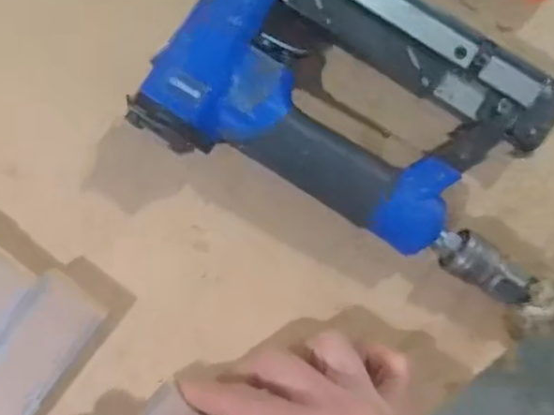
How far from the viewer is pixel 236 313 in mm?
372

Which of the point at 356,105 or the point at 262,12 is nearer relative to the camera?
the point at 262,12

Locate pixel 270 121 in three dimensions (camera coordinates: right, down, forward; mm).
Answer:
(-6, -46, 342)

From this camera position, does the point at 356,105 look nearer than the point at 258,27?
No

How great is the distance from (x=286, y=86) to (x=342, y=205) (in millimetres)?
70

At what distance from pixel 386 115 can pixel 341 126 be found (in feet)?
0.08

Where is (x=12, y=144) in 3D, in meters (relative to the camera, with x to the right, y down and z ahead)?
(-0.162, -0.039, 0.364)

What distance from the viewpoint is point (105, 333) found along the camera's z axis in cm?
37.2

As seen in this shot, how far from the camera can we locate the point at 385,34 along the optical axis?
1.154 feet

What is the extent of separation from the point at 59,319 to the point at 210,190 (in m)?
0.12

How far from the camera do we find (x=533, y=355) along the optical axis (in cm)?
132.3

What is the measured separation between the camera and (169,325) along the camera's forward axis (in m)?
0.38

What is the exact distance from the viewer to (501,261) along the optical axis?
360 mm

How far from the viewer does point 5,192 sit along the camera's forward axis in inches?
14.36

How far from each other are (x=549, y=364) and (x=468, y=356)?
40.70 inches

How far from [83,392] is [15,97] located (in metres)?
0.18

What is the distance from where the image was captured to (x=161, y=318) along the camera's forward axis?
37.4 cm

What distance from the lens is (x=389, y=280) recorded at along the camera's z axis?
0.38 metres

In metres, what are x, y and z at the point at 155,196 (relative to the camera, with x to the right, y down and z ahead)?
(-0.074, -0.007, 0.372)

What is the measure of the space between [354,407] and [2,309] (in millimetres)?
207
